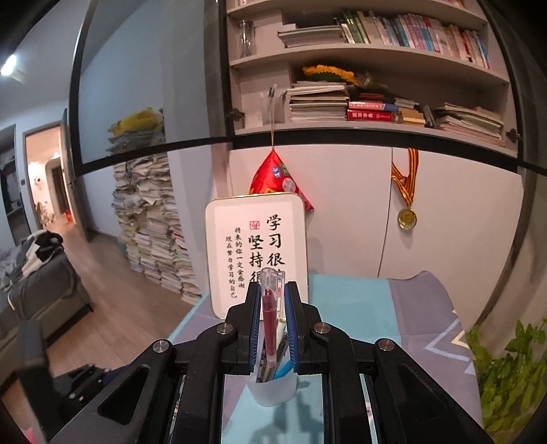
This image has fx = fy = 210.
Q: Please tell me the depth of the spot at pixel (405, 327) as seen from the camera. Answer in inches. Reply in plain English.
A: Estimated at 12.4 in.
Q: Distance of the spot at pixel (331, 307) from camera < 30 in? Write 1 for yes and 0 for no.
A: 1
Q: Please determine whether the spot at pixel (222, 238) is closer to the camera than the cup located at (274, 389). Write 1 for yes and 0 for no.
A: 0
Q: From where this photo was taken, how far away is the spot at pixel (350, 280) in inches? Reply in plain English.
A: Estimated at 18.7 in.
Q: What's the depth of the spot at pixel (179, 112) in this frame in inches? Reply in plain English.
A: I'd estimate 20.5 in.
Q: From where this photo was taken, how far away is the spot at pixel (219, 351) in inches? Reply in plain English.
A: 2.7 in.
Q: Camera distance of the spot at pixel (394, 377) in inches? Reply in plain English.
A: About 1.8 in.
